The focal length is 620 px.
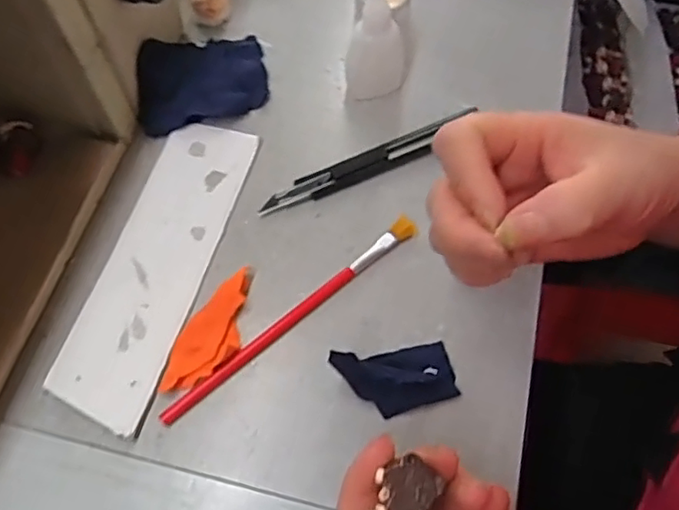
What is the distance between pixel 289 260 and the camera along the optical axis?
1.134 feet

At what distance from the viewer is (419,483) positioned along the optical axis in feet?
0.710

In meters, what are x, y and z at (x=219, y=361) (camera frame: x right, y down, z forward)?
(-0.061, 0.054, 0.311)

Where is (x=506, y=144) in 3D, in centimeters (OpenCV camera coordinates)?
(7.1, -4.7, 26.1)

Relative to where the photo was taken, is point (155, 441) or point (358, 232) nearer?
point (155, 441)

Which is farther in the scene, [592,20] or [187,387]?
[592,20]

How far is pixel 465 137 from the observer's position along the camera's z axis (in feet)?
0.840

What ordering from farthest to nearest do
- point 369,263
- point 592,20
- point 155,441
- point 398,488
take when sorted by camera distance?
point 592,20, point 369,263, point 155,441, point 398,488

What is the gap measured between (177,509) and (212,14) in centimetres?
30.9

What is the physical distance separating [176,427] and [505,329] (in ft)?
0.575

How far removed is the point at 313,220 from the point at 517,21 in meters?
0.216

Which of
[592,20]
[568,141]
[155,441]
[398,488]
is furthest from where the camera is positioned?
[592,20]

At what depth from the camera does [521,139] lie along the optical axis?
10.24 inches

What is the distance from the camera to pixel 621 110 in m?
0.665

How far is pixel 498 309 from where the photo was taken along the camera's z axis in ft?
1.083

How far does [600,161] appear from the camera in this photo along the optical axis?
0.828 ft

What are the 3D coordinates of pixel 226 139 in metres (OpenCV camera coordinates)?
(-0.069, -0.071, 0.381)

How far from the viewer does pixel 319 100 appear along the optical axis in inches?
15.81

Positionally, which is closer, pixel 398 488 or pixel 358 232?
pixel 398 488

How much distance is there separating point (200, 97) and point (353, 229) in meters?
0.130

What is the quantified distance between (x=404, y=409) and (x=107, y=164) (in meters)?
0.221

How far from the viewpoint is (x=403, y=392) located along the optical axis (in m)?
0.298

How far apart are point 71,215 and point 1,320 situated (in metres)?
0.069
